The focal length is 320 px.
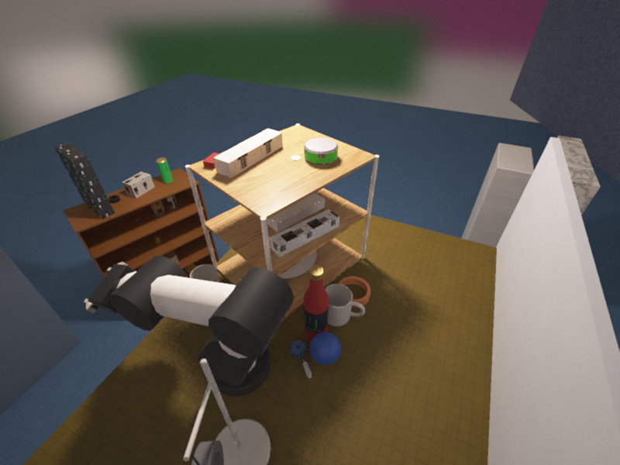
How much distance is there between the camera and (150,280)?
656 millimetres

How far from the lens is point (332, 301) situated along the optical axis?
2.979 feet

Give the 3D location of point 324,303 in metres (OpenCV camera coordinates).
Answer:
(0.033, 0.162, 0.738)

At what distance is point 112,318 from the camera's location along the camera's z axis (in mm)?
1915

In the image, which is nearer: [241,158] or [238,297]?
[238,297]

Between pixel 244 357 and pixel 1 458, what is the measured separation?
1551 mm

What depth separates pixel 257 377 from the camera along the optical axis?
2.355 feet

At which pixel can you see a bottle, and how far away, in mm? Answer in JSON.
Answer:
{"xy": [315, 304], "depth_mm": 732}

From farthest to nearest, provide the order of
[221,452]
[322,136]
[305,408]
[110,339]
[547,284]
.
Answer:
[110,339] → [322,136] → [305,408] → [547,284] → [221,452]

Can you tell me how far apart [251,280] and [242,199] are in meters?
0.189

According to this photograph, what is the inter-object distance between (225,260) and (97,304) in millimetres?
377

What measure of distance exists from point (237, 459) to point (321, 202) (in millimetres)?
631

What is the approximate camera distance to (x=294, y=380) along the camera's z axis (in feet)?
2.452

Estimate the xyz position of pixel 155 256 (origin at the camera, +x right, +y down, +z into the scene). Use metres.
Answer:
(-0.340, 0.054, 0.713)

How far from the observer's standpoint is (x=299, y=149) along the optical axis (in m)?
0.853

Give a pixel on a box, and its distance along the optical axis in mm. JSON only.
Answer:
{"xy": [248, 153], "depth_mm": 761}

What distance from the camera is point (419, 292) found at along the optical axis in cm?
94.4

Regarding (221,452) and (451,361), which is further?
(451,361)

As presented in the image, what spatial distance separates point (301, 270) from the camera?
980mm
